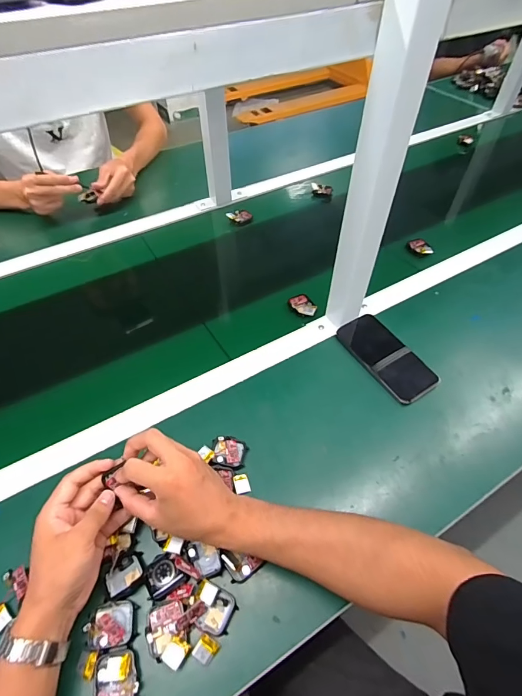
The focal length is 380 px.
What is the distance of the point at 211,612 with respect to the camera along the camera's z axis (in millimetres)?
380

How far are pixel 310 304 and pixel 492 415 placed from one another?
0.312 metres

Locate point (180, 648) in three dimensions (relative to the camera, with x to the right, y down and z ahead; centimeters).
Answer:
(-7.5, 28.2, 35.4)

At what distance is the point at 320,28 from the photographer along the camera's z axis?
1.031ft

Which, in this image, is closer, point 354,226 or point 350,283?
point 354,226

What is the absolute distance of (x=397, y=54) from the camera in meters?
0.335

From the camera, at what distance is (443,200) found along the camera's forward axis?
4.138ft

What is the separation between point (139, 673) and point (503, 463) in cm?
47.5

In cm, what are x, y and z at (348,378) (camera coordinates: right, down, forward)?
(12.7, 4.4, 54.8)

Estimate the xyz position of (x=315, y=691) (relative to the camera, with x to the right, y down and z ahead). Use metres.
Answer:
(0.072, 0.454, 0.498)

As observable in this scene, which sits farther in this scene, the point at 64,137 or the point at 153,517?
the point at 64,137

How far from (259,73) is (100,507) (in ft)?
1.409

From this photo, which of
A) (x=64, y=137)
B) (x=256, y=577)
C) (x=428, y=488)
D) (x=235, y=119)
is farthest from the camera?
(x=235, y=119)

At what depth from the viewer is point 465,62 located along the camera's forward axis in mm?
1218

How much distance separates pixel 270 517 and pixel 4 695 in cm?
25.2

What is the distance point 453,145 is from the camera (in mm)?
990

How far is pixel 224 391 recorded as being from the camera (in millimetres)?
545

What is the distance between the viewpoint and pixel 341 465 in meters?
0.479

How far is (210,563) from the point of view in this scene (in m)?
0.404

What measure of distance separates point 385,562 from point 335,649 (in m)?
0.257

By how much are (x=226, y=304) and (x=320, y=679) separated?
2.649ft

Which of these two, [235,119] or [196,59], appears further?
[235,119]

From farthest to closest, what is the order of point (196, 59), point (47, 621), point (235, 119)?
point (235, 119), point (47, 621), point (196, 59)
